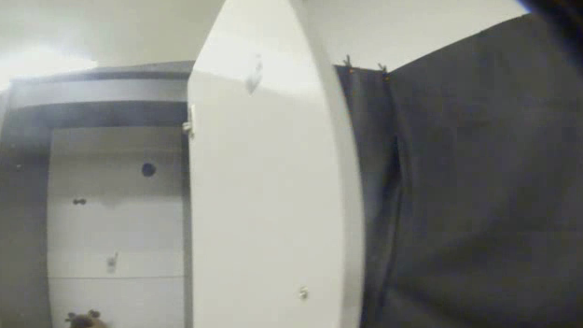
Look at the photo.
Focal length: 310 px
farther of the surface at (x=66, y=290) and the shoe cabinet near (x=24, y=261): The surface at (x=66, y=290)
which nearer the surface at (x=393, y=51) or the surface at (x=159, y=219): The surface at (x=159, y=219)
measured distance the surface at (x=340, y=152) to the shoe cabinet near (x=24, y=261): 0.610 metres
